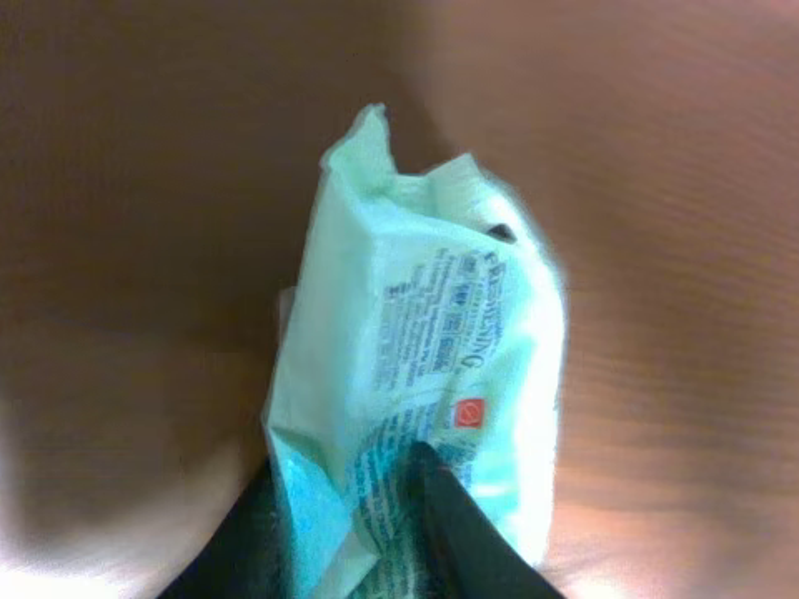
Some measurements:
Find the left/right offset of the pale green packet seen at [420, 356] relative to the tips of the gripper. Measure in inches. 0.5 right
